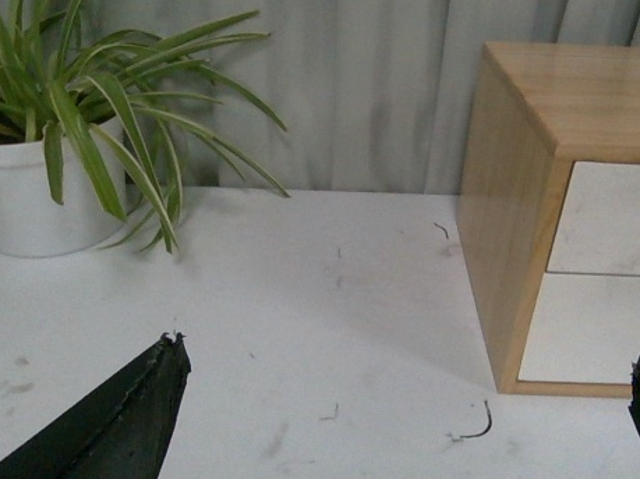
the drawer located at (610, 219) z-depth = 33.3 cm
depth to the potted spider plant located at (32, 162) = 50.7 cm
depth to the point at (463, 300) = 53.2 cm
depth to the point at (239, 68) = 62.8 cm
